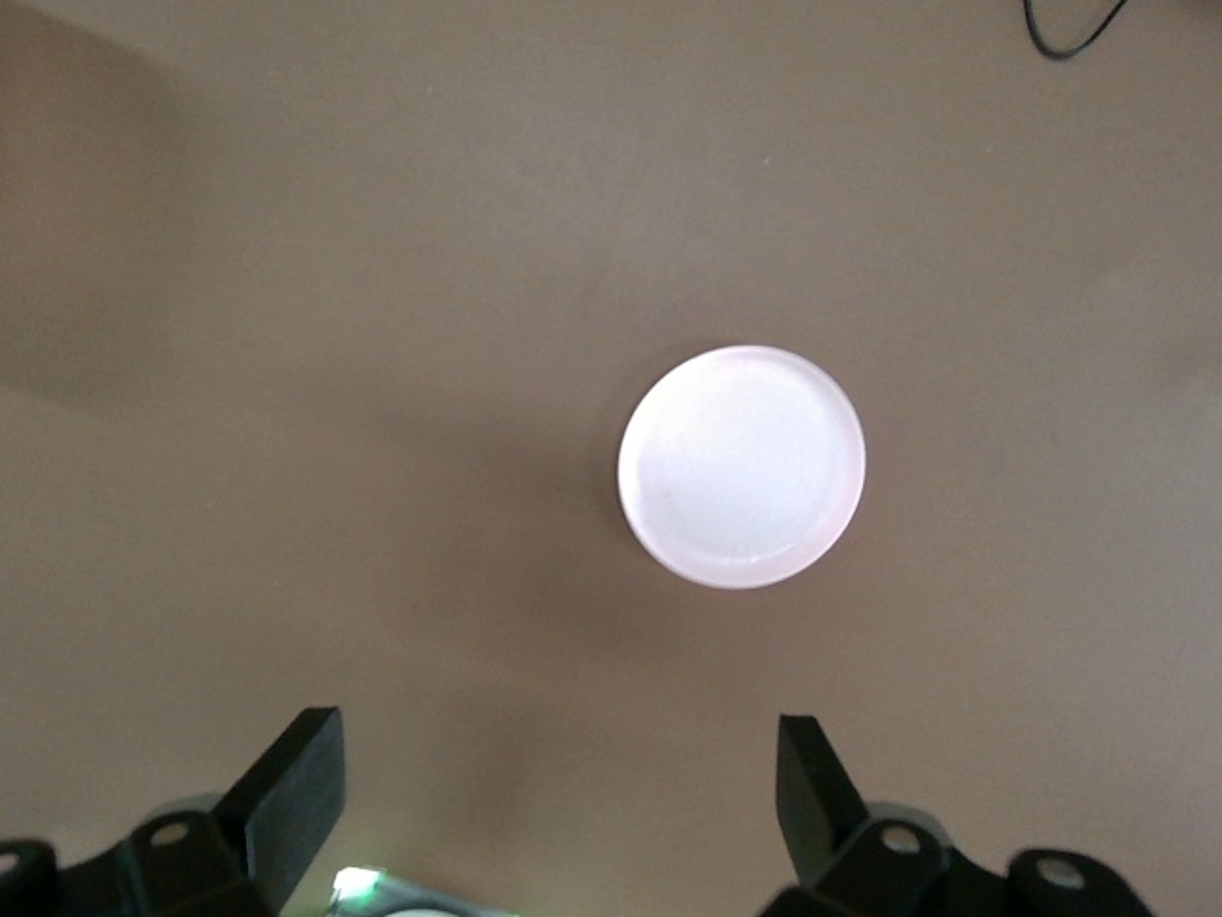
the white plate width:
0.185 metres
